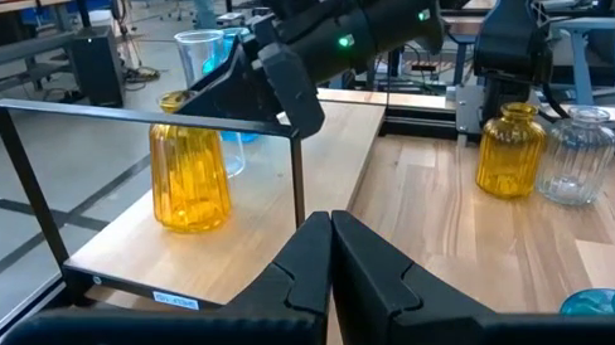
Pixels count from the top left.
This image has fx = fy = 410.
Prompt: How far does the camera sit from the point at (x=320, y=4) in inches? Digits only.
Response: 11.2

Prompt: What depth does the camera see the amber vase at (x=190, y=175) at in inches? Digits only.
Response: 13.2

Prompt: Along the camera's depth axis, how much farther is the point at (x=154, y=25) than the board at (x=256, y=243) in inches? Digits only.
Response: 203.3

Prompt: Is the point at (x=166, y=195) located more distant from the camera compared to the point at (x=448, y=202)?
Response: No.

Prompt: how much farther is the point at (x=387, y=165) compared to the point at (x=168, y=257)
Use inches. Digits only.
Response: 8.3

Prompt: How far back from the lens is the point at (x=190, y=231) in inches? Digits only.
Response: 13.9

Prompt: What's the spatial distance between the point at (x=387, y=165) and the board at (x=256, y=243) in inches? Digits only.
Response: 10.0

